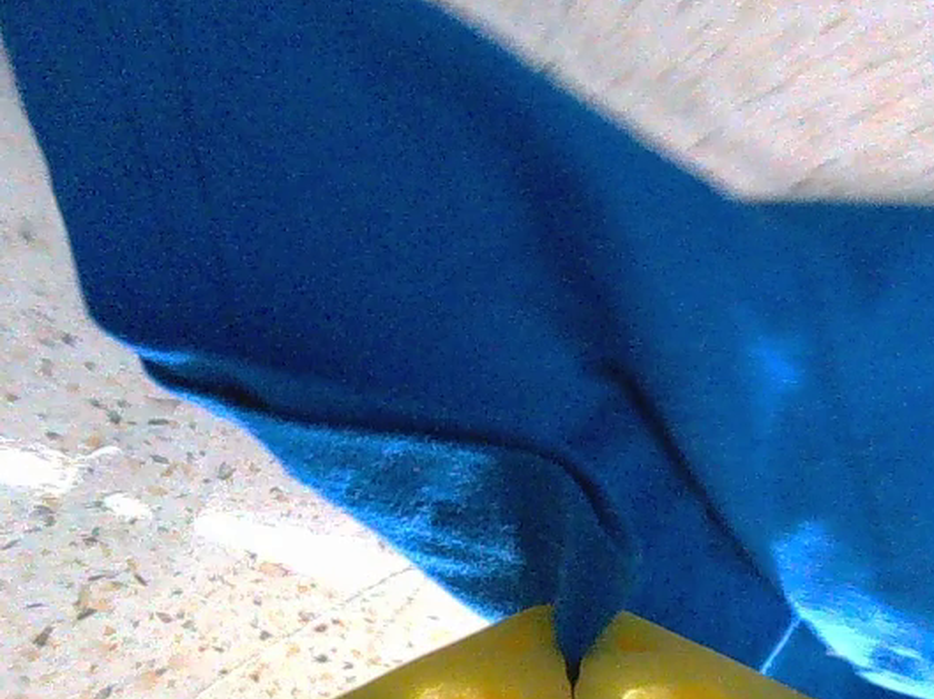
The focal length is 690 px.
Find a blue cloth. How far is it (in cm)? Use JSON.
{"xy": [818, 438], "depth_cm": 16.3}
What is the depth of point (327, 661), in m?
0.15
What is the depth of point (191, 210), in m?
0.12
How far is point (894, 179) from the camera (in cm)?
15.7
